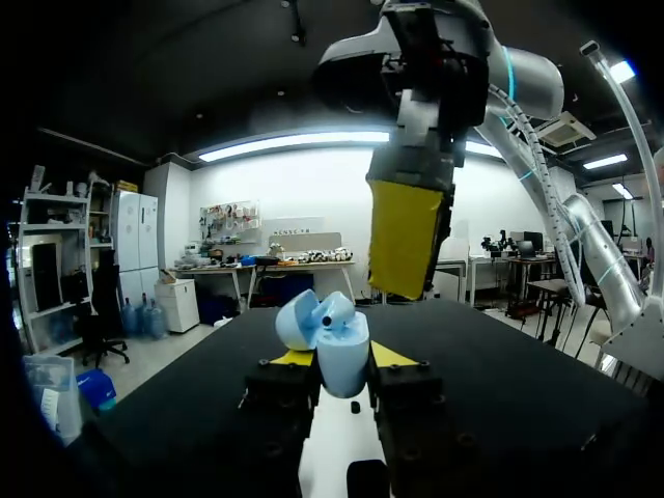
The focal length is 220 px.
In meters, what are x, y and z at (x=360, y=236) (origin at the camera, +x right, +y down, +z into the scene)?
(0.184, -0.357, 3.073)

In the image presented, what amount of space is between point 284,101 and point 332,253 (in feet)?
7.775

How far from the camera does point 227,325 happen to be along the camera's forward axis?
0.498m

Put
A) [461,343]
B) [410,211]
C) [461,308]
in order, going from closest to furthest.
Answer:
[410,211] → [461,343] → [461,308]

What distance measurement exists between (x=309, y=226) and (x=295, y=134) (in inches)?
52.60

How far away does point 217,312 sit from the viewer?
237.7 cm

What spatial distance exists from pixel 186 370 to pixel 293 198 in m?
3.057

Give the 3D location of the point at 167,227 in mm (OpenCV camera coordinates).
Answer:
(-2796, -522, 2520)

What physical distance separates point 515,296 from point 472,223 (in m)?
1.335

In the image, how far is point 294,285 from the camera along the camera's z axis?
2.725 metres

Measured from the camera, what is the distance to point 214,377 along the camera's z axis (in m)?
0.259

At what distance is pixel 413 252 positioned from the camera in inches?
3.01

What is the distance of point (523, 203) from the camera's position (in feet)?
9.989

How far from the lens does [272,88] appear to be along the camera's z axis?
2.207 metres

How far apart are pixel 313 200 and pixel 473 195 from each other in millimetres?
2573

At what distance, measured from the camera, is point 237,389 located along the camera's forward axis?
0.239 meters

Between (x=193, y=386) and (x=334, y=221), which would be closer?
(x=193, y=386)

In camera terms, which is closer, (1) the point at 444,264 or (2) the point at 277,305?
(1) the point at 444,264

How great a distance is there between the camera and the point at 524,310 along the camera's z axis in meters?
2.101

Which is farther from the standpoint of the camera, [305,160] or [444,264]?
[305,160]

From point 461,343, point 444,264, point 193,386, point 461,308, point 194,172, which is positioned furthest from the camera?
point 194,172

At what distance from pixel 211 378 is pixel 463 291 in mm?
2660

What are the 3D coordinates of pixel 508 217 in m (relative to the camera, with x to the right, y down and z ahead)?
(2.859, -0.779, 3.050)
